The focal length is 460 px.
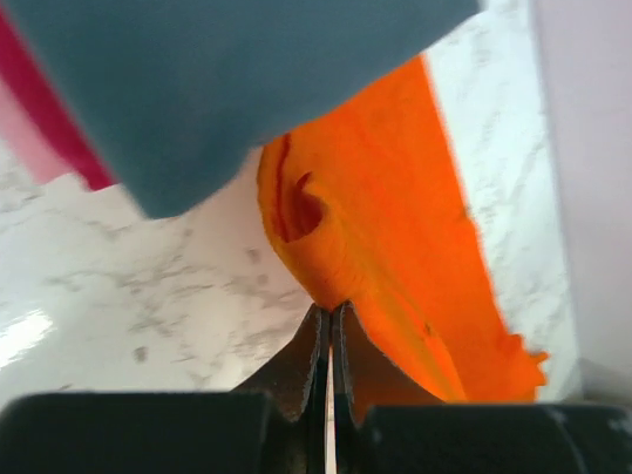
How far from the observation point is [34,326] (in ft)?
0.77

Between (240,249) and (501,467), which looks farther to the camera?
(240,249)

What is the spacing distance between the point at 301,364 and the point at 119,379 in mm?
211

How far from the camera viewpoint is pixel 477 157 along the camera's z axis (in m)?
0.45

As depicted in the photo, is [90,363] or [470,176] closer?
[90,363]

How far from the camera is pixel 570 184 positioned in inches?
22.04

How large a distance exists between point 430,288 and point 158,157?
243 mm

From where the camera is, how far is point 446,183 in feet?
1.10

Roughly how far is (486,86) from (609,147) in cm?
17.6

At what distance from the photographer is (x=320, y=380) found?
0.288ft

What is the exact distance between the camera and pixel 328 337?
0.11 m

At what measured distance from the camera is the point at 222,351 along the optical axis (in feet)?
1.00

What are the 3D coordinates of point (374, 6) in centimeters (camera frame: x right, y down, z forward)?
(2.6, -10.1, 20.3)

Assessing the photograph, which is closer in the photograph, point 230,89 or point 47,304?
point 230,89

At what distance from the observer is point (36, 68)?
145 mm

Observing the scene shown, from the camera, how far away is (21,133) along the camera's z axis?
0.717 feet

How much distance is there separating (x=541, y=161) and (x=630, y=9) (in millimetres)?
174

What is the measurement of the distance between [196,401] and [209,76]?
14.2 cm

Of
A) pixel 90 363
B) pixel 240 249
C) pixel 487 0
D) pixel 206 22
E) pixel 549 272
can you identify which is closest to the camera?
pixel 206 22

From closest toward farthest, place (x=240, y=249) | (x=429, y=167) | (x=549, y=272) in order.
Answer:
1. (x=240, y=249)
2. (x=429, y=167)
3. (x=549, y=272)

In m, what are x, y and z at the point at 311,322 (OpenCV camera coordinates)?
(-0.001, 0.023, 0.123)

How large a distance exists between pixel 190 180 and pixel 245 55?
0.05 metres

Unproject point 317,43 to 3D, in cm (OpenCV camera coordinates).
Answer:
(0.1, -7.7, 18.5)
